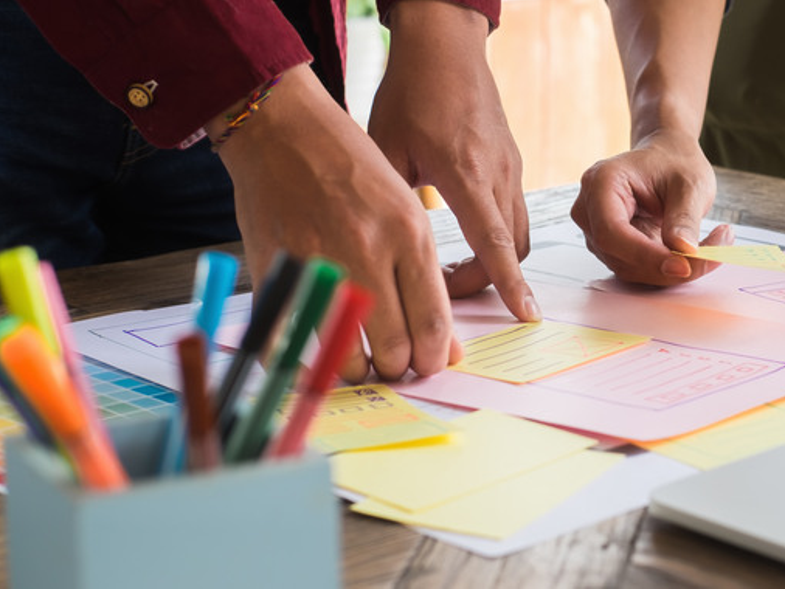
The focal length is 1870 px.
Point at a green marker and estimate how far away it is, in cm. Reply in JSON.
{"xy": [284, 360], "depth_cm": 64.8}
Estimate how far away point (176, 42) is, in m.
1.05
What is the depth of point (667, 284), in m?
1.30
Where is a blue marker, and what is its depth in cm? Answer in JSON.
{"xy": [207, 323], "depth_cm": 69.5}
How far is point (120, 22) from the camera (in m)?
1.06
